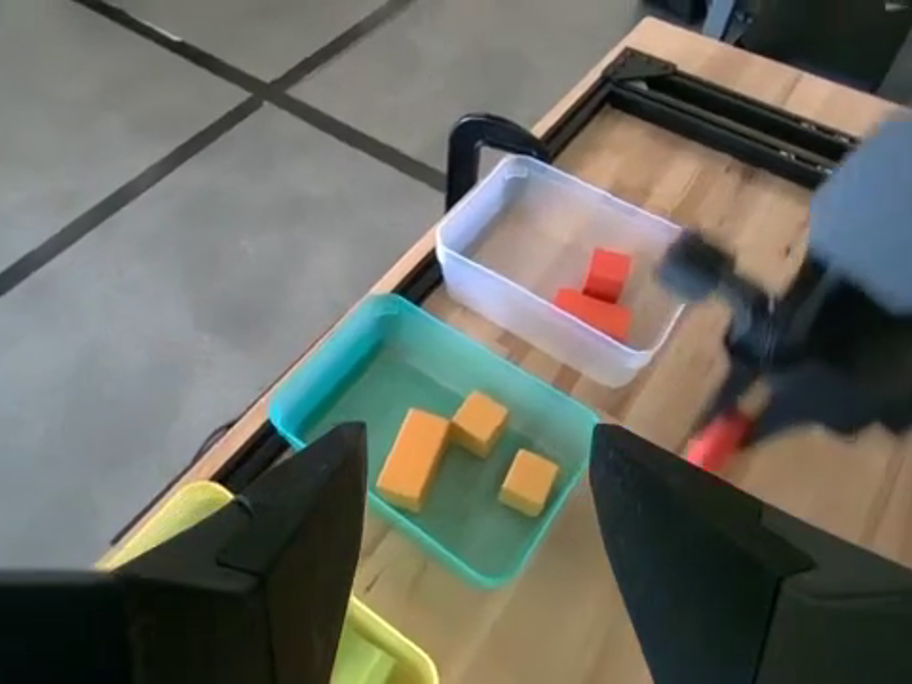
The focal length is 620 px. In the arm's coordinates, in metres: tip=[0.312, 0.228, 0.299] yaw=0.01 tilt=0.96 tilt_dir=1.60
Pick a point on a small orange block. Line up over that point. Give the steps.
Small orange block: at (415, 456)
Spot straight below the gripper: (462, 681)
Error right in the picture ≈ -0.030 m
Error up in the picture ≈ 0.128 m
Picture right, in the arm's axes = (cos(yaw), sin(yaw)) = (cos(0.01), sin(0.01)) = (1.000, 0.010)
Picture up, in the arm's axes = (-sin(yaw), cos(yaw)) = (-0.010, 1.000)
Move = error right × picture right + error up × picture up = -0.030 × (1.000, 0.010) + 0.128 × (-0.010, 1.000) = (-0.031, 0.128) m
New position = tip + move = (0.312, 0.228) + (-0.031, 0.128) = (0.281, 0.356) m
Distance to move = √((-0.031)² + 0.128²) = 0.132 m
Lined up before the move (within 0.02 m)? 0.132 ≥ 0.02, so no
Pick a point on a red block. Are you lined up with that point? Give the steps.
Red block: at (608, 263)
Spot straight below the gripper: (462, 681)
Error right in the picture ≈ 0.124 m
Error up in the picture ≈ 0.296 m
Picture right, in the arm's axes = (cos(yaw), sin(yaw)) = (cos(0.01), sin(0.01)) = (1.000, 0.010)
Picture up, in the arm's axes = (-sin(yaw), cos(yaw)) = (-0.010, 1.000)
Move = error right × picture right + error up × picture up = 0.124 × (1.000, 0.010) + 0.296 × (-0.010, 1.000) = (0.121, 0.297) m
New position = tip + move = (0.312, 0.228) + (0.121, 0.297) = (0.433, 0.525) m
Distance to move = √(0.121² + 0.297²) = 0.321 m
Lined up (within 0.02 m)? 0.321 ≥ 0.02, so no
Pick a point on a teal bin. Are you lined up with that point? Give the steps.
Teal bin: at (398, 361)
Spot straight below the gripper: (462, 681)
Error right in the picture ≈ -0.046 m
Error up in the picture ≈ 0.219 m
Picture right, in the arm's axes = (cos(yaw), sin(yaw)) = (cos(0.01), sin(0.01)) = (1.000, 0.010)
Picture up, in the arm's axes = (-sin(yaw), cos(yaw)) = (-0.010, 1.000)
Move = error right × picture right + error up × picture up = -0.046 × (1.000, 0.010) + 0.219 × (-0.010, 1.000) = (-0.048, 0.219) m
New position = tip + move = (0.312, 0.228) + (-0.048, 0.219) = (0.264, 0.447) m
Distance to move = √((-0.048)² + 0.219²) = 0.224 m
Lined up (within 0.02 m)? 0.224 ≥ 0.02, so no
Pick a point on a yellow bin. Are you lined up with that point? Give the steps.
Yellow bin: at (198, 496)
Spot straight below the gripper: (462, 681)
Error right in the picture ≈ -0.157 m
Error up in the picture ≈ 0.091 m
Picture right, in the arm's axes = (cos(yaw), sin(yaw)) = (cos(0.01), sin(0.01)) = (1.000, 0.010)
Picture up, in the arm's axes = (-sin(yaw), cos(yaw)) = (-0.010, 1.000)
Move = error right × picture right + error up × picture up = -0.157 × (1.000, 0.010) + 0.091 × (-0.010, 1.000) = (-0.158, 0.089) m
New position = tip + move = (0.312, 0.228) + (-0.158, 0.089) = (0.154, 0.317) m
Distance to move = √((-0.158)² + 0.089²) = 0.181 m
Lined up (within 0.02 m)? 0.181 ≥ 0.02, so no
